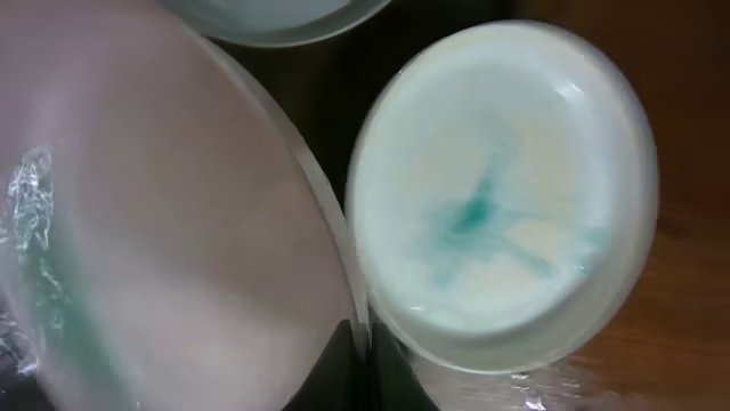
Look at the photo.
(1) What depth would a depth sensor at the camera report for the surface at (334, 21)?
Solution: about 224 millimeters
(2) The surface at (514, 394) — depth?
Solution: about 234 millimeters
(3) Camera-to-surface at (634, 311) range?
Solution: about 242 millimeters
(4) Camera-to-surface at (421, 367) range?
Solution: about 229 millimeters
